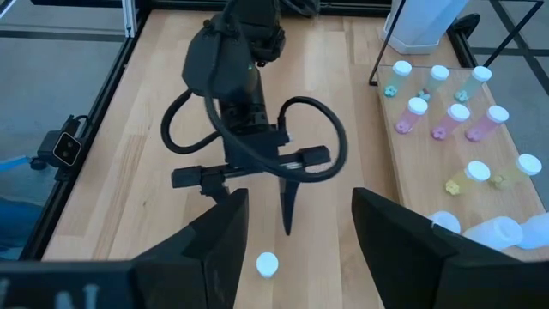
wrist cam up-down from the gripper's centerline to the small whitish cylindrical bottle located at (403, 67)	2.4 cm up.
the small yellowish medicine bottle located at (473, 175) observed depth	34.2 cm.
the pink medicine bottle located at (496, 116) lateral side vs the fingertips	Right.
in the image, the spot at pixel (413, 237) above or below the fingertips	Below.
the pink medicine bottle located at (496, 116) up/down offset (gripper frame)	3.7 cm down.
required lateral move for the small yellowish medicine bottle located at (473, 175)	Right.
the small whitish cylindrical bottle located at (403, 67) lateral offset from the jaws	19.6 cm right.
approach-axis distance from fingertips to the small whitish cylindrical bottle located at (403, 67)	36.4 cm.
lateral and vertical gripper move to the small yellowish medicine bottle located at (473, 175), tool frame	23.8 cm right, 9.4 cm down.
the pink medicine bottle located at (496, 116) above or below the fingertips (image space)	Above.
